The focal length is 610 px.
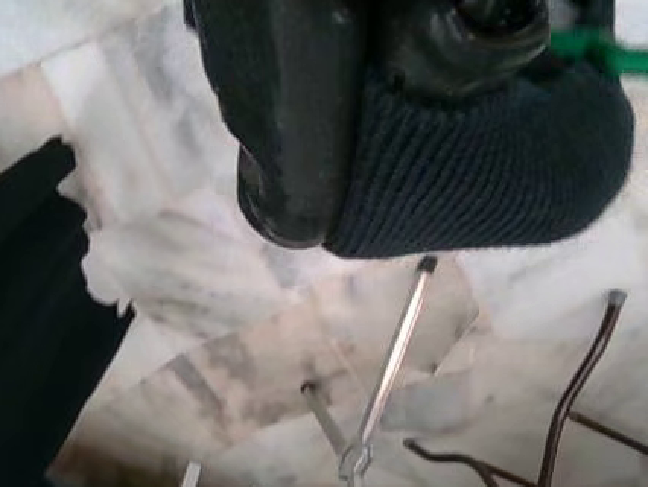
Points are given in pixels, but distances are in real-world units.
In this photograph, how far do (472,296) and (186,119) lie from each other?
578 millimetres

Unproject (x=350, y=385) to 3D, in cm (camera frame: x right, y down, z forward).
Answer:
(5.6, 30.7, 129.2)

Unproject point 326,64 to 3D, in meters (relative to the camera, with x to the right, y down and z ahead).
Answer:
(0.000, -0.020, 0.070)

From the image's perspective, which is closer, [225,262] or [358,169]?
[358,169]

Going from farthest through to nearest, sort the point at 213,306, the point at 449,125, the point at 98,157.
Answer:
the point at 213,306 > the point at 98,157 > the point at 449,125

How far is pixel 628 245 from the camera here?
101.2 centimetres

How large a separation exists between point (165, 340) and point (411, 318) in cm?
55.5

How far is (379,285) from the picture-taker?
43.60 inches

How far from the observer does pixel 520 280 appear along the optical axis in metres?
1.067

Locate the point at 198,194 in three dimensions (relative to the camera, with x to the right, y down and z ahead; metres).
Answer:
(-0.213, -0.082, 1.027)

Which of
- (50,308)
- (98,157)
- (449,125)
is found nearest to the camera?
(449,125)

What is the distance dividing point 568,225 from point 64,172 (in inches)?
36.02

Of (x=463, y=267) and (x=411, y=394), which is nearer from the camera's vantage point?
(x=463, y=267)

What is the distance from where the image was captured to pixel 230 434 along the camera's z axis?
4.816 feet

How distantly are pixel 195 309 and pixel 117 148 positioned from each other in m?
0.367

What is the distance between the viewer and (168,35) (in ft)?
2.858

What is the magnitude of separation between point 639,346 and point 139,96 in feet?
3.276

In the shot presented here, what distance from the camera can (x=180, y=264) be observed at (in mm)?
1134

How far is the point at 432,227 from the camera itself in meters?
0.083

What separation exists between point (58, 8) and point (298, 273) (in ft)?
1.854

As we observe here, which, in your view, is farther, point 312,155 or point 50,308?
point 50,308

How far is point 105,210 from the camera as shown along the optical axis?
107.3 centimetres

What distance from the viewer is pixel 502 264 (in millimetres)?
1047
